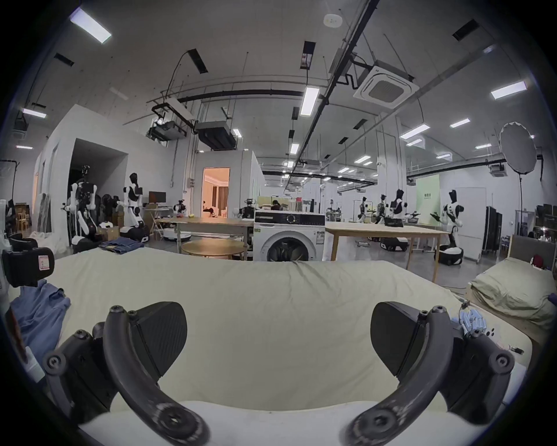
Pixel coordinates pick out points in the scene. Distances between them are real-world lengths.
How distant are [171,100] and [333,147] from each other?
8.67m

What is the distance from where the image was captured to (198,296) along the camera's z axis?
0.48 metres

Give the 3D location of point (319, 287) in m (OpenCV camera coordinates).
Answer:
(0.161, 0.252, 0.606)

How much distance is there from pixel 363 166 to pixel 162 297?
938.0 centimetres

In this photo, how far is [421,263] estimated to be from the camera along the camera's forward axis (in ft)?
7.93

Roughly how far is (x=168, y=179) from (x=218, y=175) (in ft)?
7.07

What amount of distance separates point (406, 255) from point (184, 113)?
22.105ft

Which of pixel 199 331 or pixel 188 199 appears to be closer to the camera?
pixel 199 331

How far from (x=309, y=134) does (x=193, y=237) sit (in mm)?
5289

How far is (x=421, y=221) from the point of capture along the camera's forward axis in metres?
3.53

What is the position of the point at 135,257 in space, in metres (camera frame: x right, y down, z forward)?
(-0.798, 0.194, 0.678)

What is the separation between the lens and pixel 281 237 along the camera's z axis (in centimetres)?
132.2

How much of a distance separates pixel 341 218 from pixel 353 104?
16.878 ft

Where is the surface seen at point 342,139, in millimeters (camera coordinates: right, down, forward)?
(3747, -4884, 8399)

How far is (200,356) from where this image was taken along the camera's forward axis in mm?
238

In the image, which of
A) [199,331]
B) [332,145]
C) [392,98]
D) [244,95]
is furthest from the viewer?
[332,145]

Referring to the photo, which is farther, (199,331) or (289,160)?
(289,160)

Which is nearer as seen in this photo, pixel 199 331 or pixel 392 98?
pixel 199 331

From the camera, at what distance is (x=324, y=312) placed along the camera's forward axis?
1.432ft

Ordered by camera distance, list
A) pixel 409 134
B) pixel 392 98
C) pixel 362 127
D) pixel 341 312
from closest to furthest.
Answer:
pixel 341 312 < pixel 392 98 < pixel 409 134 < pixel 362 127

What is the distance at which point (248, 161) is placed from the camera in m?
6.15

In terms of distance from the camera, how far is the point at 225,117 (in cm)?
663.7

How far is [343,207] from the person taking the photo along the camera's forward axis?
755.7 centimetres
